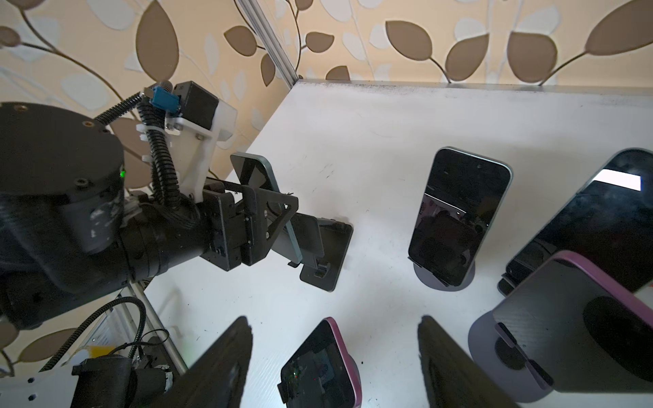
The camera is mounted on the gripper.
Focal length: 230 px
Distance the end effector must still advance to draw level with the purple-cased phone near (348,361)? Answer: 6.1 centimeters
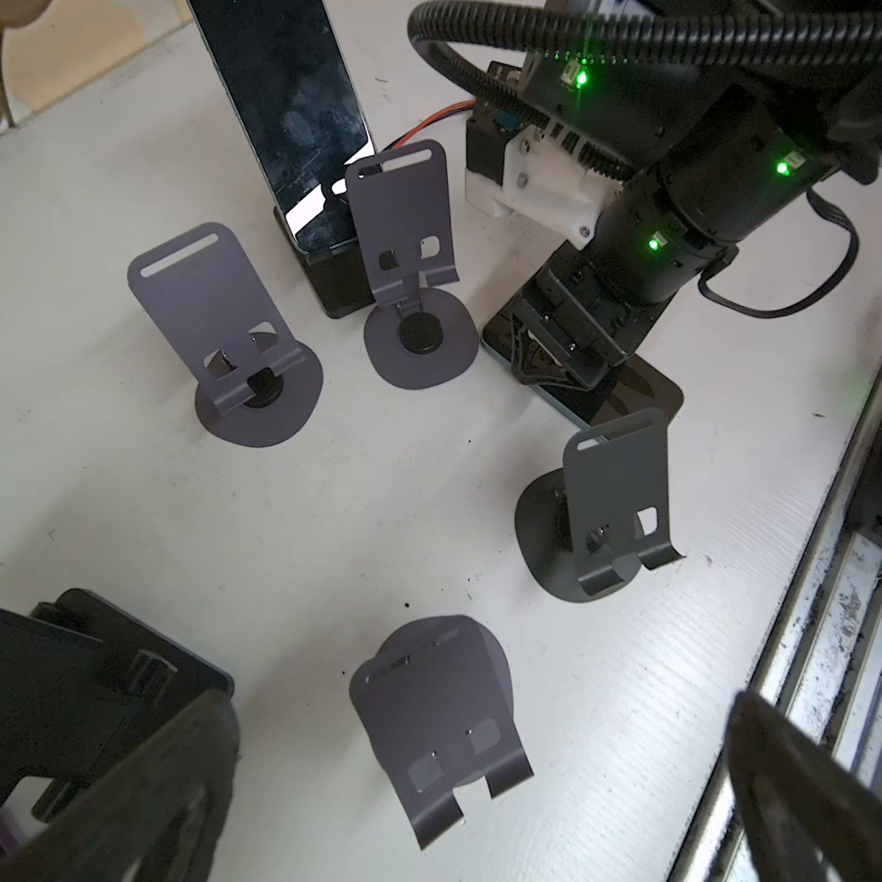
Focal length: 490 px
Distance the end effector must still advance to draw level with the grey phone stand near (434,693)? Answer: 7.8 centimeters
